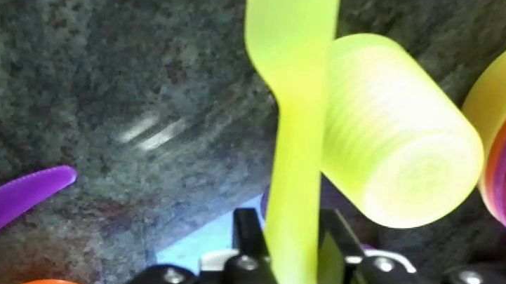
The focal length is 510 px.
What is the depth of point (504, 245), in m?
0.372
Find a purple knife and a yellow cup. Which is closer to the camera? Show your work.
Purple knife: at (6, 203), depth ~ 29.4 cm
Yellow cup: at (402, 146), depth ~ 21.0 cm
Depths: 21.0 < 29.4
Closer: yellow cup
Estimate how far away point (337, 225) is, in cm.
15.3
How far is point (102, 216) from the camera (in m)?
0.311
